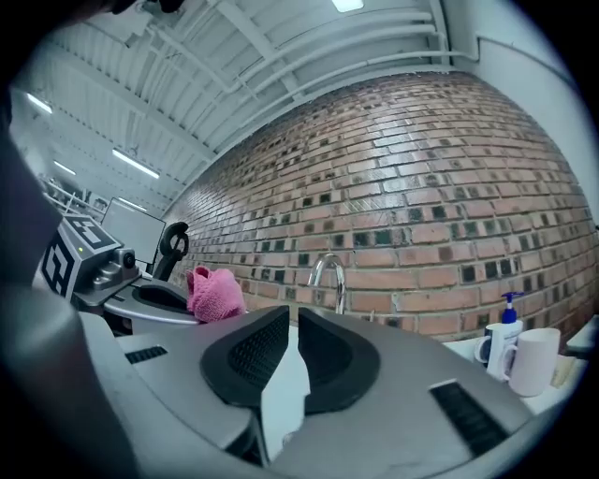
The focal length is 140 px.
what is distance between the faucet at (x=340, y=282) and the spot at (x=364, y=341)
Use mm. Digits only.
284
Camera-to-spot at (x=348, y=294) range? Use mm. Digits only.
383
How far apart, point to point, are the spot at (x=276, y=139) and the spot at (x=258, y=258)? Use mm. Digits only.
885
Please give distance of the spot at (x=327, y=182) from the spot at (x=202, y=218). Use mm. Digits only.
1139
